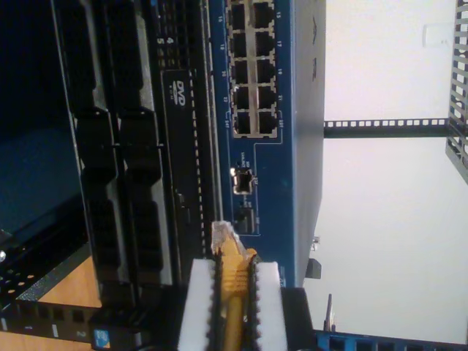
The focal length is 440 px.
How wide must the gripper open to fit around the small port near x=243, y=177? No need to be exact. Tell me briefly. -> About 12 mm.
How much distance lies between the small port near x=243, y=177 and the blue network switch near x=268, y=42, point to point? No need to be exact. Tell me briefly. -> approx 77 mm
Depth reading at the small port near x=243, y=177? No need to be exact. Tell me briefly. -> It's roughly 261 mm from the lens.
